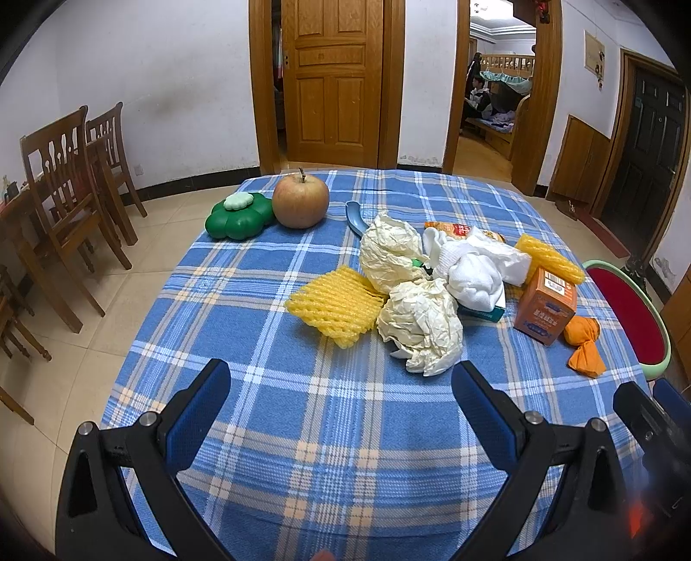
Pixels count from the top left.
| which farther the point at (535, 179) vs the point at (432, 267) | the point at (535, 179) |
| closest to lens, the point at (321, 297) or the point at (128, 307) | the point at (321, 297) |
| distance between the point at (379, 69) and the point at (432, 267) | 192.6 cm |
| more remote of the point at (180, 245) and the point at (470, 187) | the point at (180, 245) |
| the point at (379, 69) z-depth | 139.0 cm |
